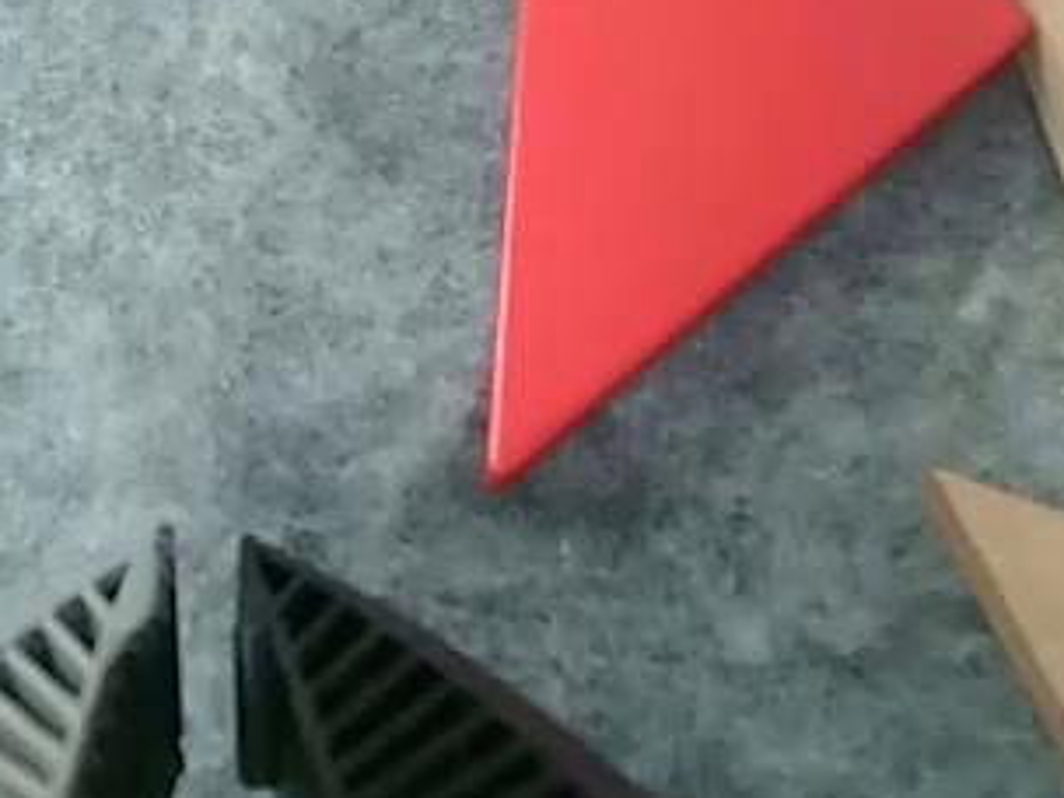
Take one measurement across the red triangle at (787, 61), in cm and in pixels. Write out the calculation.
Real size ≈ 4.3 cm
Opposite edges: (516, 42), (984, 76)
Apparent size = √((984 - 516)² + (76 - 42)²) = 469 px
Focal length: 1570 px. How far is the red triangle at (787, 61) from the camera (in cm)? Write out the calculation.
Distance from the camera = focal length × real size / apparent size = 1570 × 4.3 / 469 = 14.4 cm
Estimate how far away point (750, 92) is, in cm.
14.8
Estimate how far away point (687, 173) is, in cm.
14.6
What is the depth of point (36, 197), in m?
0.163
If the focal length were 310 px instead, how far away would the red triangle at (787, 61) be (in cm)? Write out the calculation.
Distance from the camera = focal length × real size / apparent size = 310 × 4.3 / 469 = 2.8 cm
